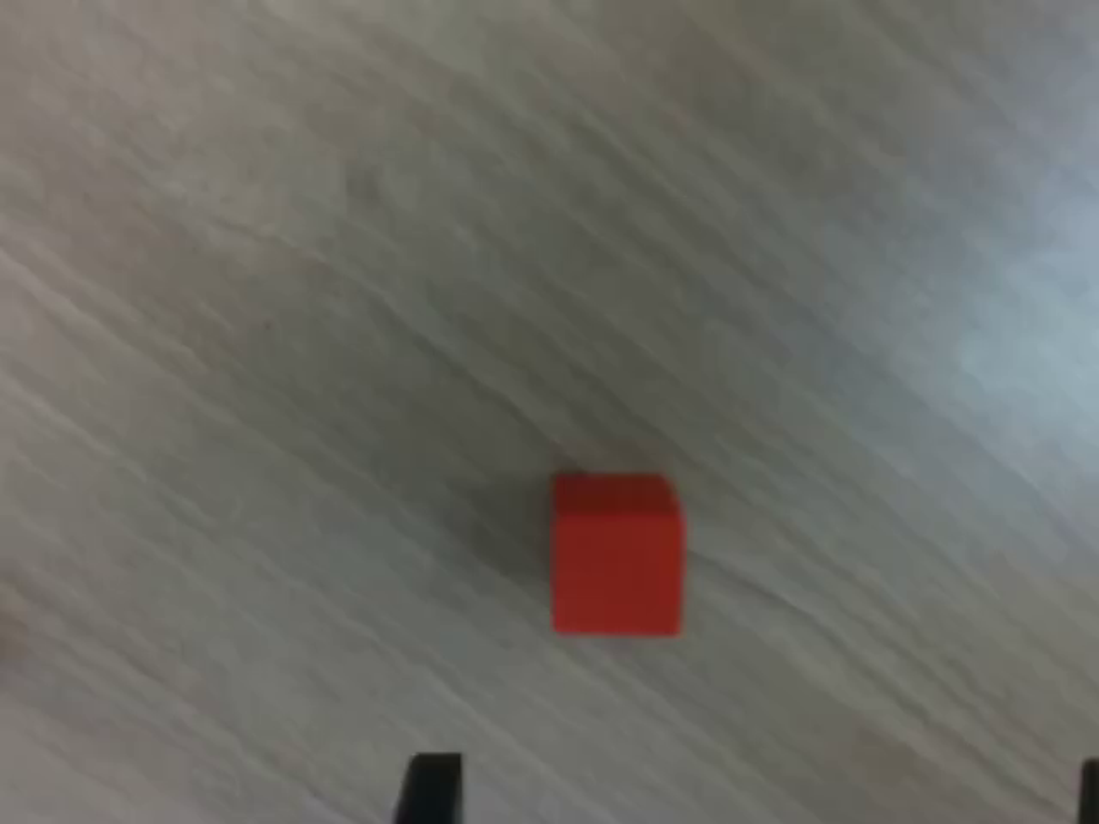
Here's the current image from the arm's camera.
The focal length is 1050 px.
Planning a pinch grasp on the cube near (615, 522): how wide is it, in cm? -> 2.4 cm wide.
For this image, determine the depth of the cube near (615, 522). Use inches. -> The depth is 7.8 in.
